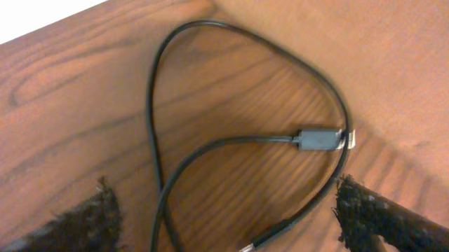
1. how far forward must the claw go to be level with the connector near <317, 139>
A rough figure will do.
7 centimetres
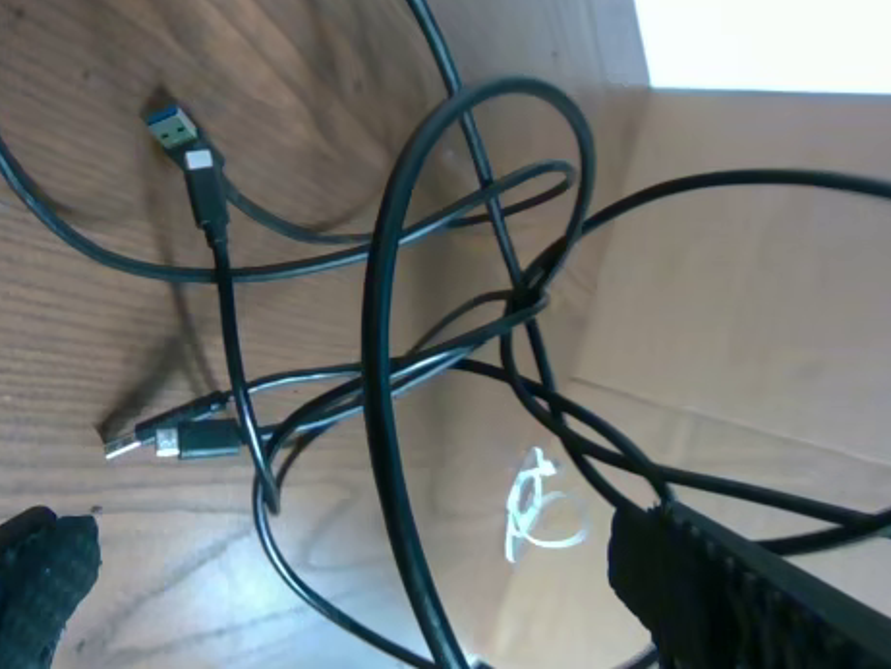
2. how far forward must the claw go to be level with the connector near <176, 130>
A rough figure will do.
15 centimetres
